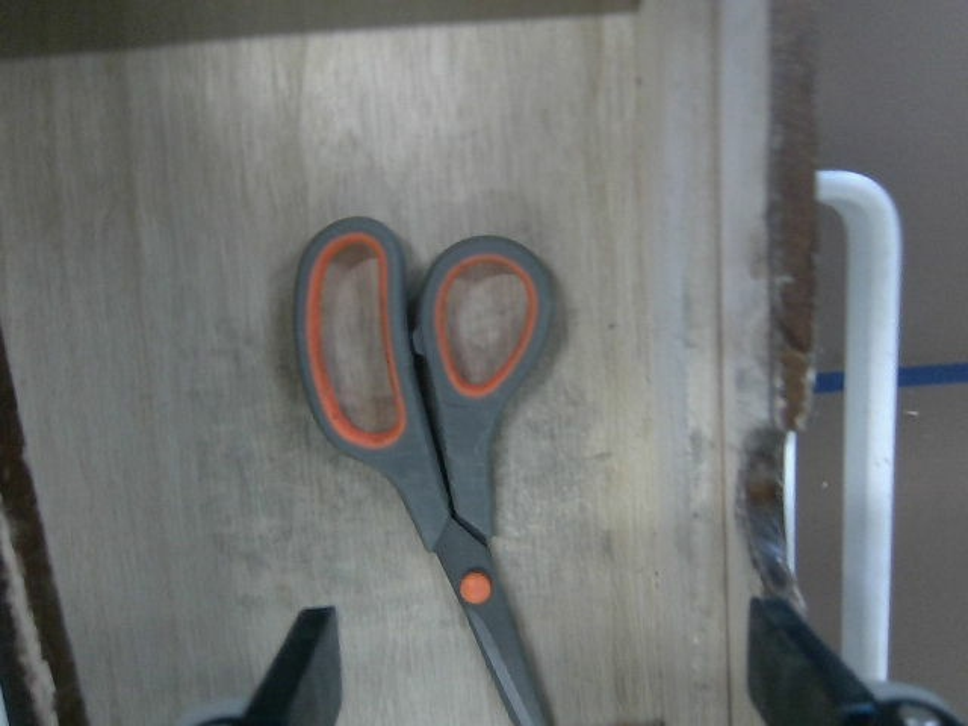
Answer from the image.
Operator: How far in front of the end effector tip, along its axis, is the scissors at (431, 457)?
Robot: 0.057 m
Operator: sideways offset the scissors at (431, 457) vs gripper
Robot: Left: 0.029 m
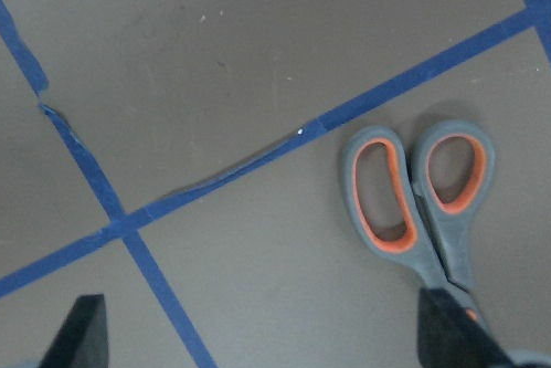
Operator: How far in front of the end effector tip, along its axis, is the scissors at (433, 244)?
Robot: 0.116 m
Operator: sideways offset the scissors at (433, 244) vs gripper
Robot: Right: 0.102 m
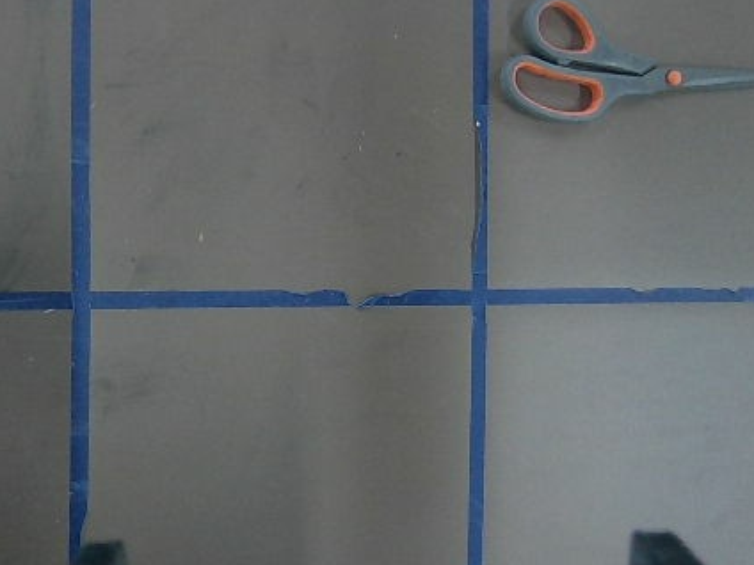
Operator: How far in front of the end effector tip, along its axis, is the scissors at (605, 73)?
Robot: 0.380 m
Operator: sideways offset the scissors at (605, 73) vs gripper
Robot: Right: 0.171 m
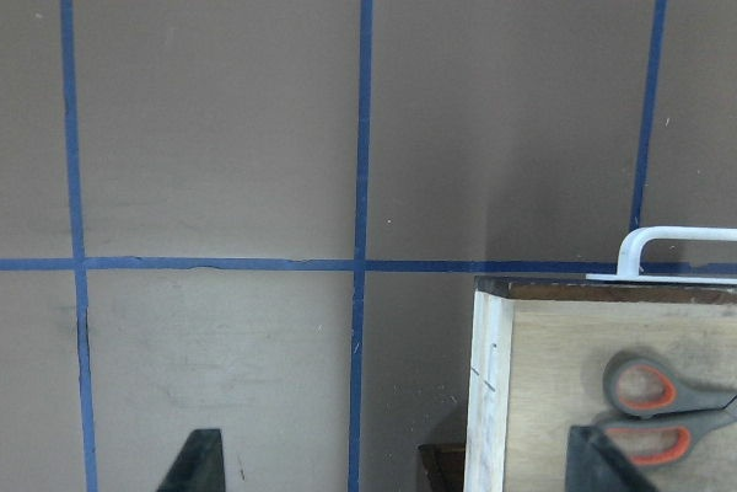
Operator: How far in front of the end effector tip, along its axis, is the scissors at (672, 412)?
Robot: 0.229 m
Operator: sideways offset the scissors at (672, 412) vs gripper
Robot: Right: 0.204 m
